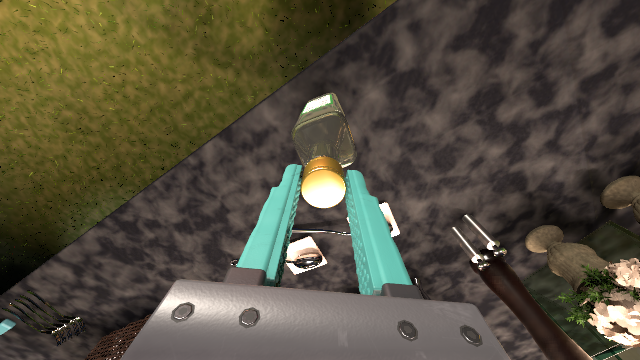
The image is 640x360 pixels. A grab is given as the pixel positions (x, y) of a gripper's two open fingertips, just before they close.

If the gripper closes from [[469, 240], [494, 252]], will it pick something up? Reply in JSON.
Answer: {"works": false, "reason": "slips"}

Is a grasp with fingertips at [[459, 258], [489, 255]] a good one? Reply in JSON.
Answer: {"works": true}

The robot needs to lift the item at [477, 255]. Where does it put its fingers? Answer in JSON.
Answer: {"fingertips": [[464, 260], [485, 249]]}

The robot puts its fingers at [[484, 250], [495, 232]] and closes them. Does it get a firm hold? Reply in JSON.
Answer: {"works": true}

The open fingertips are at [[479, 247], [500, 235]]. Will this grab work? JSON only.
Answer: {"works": true}

